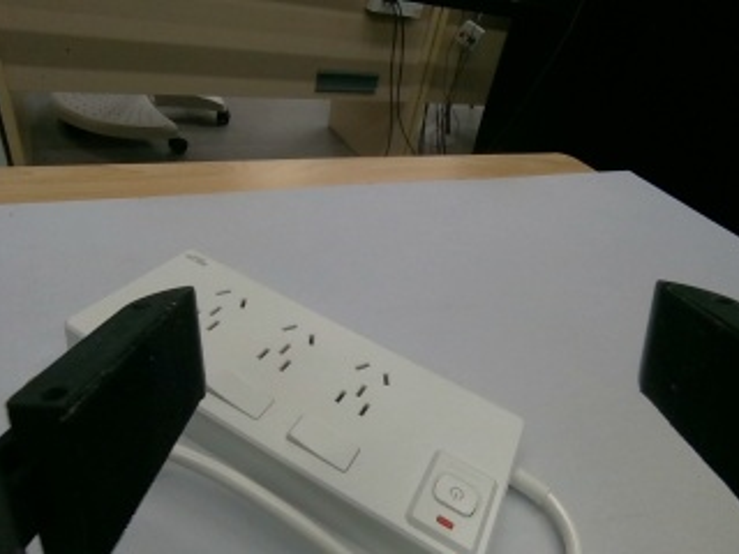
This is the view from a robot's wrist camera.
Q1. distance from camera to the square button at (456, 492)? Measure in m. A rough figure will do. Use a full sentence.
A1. From where the picture was taken, the square button at (456, 492) is about 0.20 m away.

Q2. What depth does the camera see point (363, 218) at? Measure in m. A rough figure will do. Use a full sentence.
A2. From the lens, point (363, 218) is about 0.42 m away.

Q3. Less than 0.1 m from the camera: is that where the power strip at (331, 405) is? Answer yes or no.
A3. No.

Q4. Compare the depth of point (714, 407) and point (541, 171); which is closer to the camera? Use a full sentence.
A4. Of point (714, 407) and point (541, 171), the shallower in depth is point (714, 407).

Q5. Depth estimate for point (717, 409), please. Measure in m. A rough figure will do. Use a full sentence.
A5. The photo places point (717, 409) at a depth of 0.08 m.

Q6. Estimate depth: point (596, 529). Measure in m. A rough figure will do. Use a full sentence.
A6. Seen from the camera, point (596, 529) lies at a depth of 0.23 m.

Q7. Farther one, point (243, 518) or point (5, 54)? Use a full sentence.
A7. Given point (243, 518) and point (5, 54), the farther one from the lens is point (5, 54).

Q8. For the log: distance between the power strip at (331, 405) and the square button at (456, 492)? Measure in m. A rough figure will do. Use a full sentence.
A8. A straight line from the power strip at (331, 405) to the square button at (456, 492) would be 0.07 m long.

